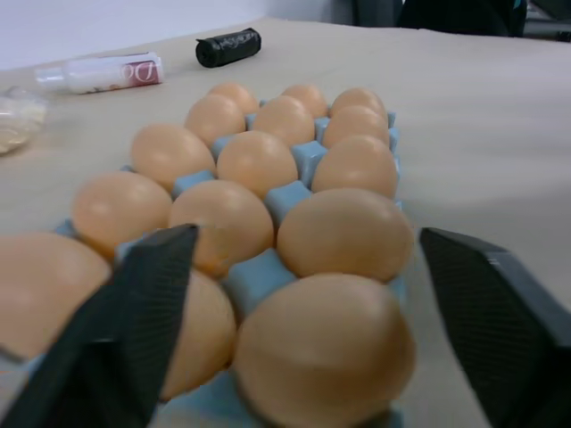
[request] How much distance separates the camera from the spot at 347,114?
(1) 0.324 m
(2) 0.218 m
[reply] (2)
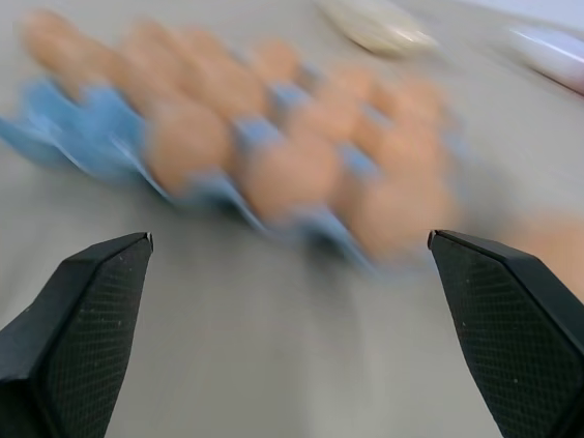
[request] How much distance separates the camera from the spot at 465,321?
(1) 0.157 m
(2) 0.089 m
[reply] (2)
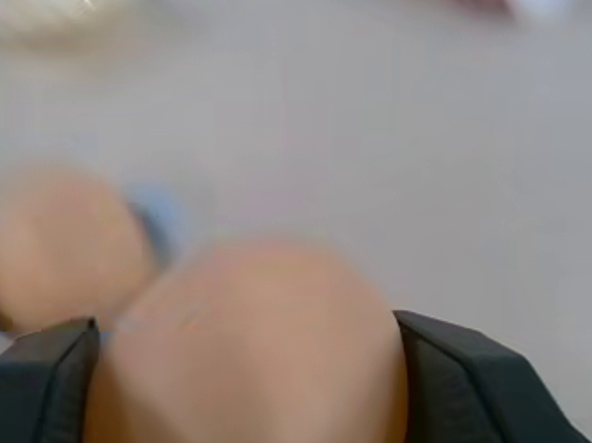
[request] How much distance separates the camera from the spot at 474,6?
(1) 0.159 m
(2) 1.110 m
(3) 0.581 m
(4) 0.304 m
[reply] (4)
